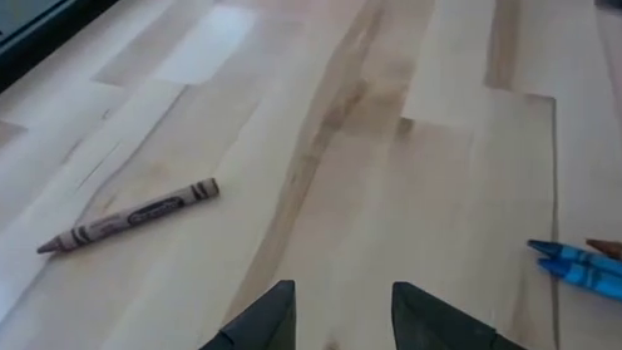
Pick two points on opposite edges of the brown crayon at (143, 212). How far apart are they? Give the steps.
True span ~ 9.3 cm
Opposite edges: (38, 252), (218, 184)
Span in the image = sqrt((218 - 38)**2 + (252 - 184)**2) = 192 px
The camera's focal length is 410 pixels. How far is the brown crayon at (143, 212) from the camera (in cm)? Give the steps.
Depth = focal length * true span / span in the image = 410 * 9.3 / 192 = 19.9 cm
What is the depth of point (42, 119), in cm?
26.4
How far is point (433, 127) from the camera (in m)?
0.24
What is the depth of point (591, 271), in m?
0.17
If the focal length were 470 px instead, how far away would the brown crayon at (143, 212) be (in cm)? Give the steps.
Depth = focal length * true span / span in the image = 470 * 9.3 / 192 = 22.8 cm
